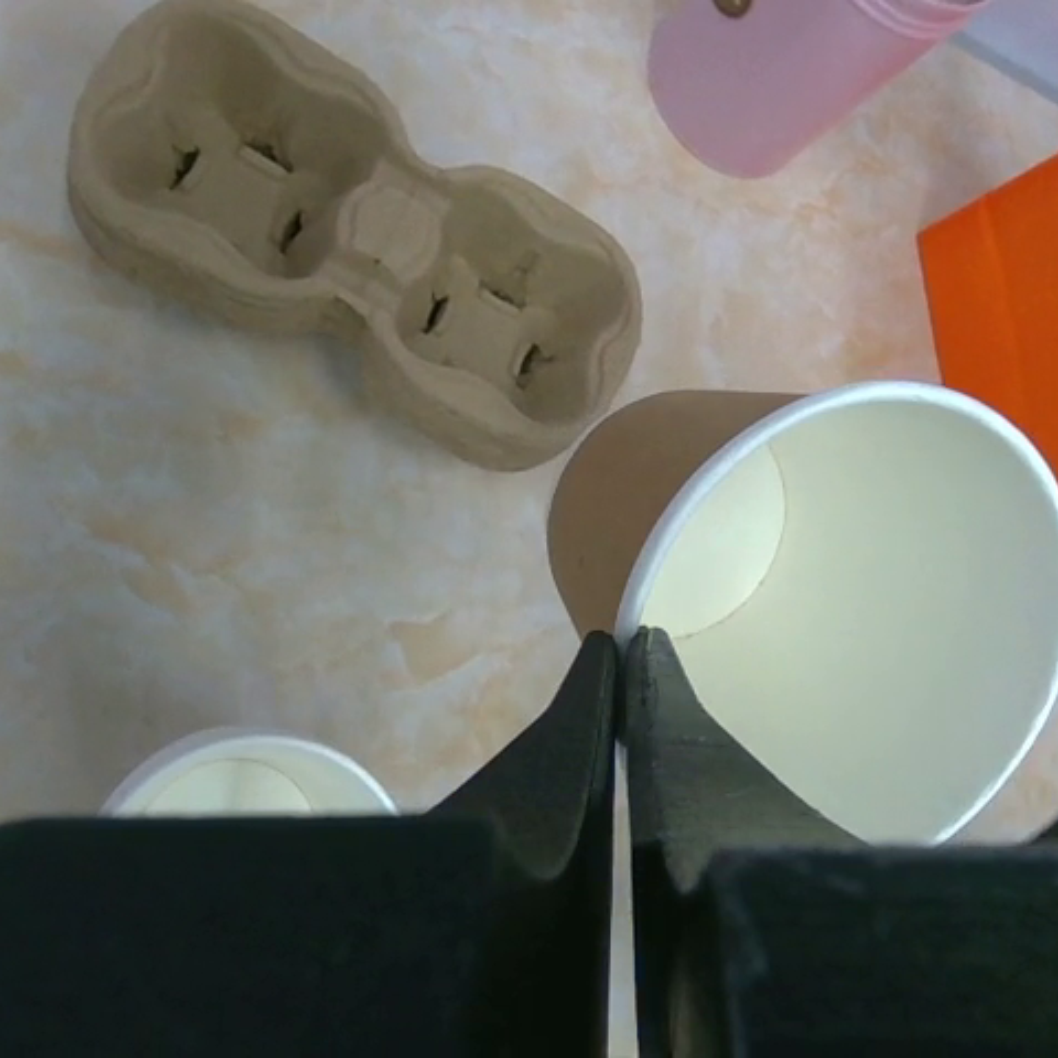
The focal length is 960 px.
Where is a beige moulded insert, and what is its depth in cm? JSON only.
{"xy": [263, 203], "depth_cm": 37.7}
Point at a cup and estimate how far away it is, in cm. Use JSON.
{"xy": [827, 530], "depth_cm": 21.0}
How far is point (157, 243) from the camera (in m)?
0.318
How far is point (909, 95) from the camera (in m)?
0.625
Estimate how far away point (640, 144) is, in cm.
51.6
